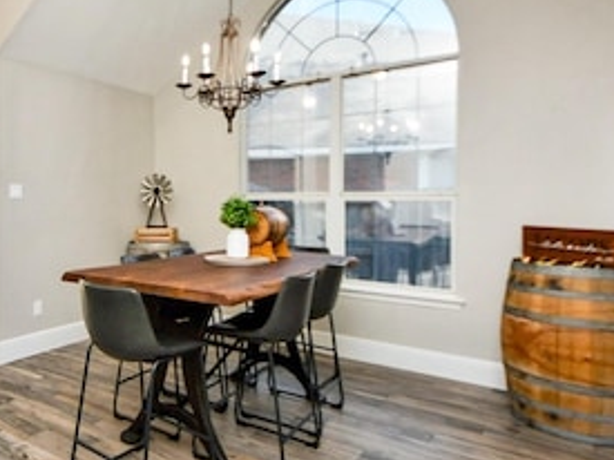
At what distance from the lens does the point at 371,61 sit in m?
4.06

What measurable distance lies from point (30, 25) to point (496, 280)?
11.6 feet

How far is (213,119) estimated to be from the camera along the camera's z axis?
4.48 metres

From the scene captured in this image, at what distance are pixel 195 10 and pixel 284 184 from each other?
1.67m

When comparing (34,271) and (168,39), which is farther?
(168,39)

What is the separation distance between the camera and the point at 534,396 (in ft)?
10.4

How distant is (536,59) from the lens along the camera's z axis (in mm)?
3660

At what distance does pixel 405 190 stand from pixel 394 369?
1260 mm

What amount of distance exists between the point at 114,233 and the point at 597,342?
3.36 m

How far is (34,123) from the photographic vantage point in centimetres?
353

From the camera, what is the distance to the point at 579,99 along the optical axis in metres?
3.60

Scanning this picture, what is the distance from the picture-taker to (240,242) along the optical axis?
2974mm

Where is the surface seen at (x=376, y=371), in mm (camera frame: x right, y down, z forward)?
(377, 962, 3932)

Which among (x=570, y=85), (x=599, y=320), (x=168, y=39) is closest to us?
(x=599, y=320)

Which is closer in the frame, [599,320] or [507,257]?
[599,320]

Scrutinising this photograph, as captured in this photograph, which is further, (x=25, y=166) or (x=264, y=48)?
(x=264, y=48)

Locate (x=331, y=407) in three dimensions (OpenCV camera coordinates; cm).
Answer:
(7, 102, 323)

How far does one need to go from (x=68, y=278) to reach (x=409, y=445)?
1876 mm

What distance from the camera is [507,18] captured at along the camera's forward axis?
3704 millimetres

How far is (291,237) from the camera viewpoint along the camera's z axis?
4.38 meters

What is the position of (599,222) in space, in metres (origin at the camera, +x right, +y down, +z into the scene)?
(1.55, -0.07, 3.59)

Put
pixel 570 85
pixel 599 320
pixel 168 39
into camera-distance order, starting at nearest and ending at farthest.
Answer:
pixel 599 320, pixel 570 85, pixel 168 39

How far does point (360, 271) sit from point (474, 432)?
139 cm
